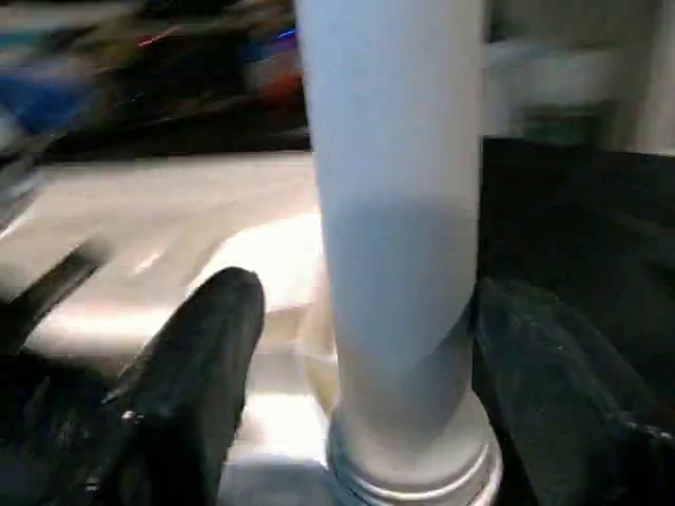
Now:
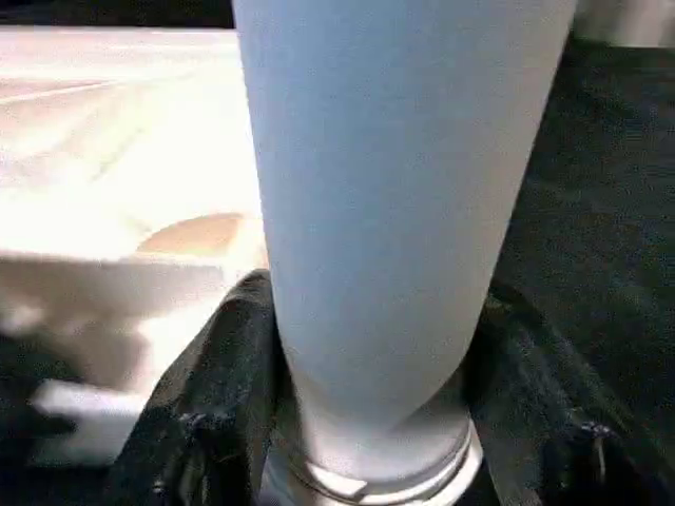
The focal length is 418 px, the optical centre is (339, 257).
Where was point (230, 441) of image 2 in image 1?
on the gripper
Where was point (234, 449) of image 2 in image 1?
on the gripper
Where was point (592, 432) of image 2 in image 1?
on the gripper
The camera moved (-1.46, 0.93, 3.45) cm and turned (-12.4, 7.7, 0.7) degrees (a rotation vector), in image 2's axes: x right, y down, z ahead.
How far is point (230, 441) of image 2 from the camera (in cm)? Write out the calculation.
Same point in image 1: it moves with the camera, so can't triangulate
Estimated depth ≈ 5.8 cm
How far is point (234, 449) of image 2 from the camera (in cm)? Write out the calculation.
Same point in image 1: it moves with the camera, so can't triangulate
Estimated depth ≈ 5.9 cm
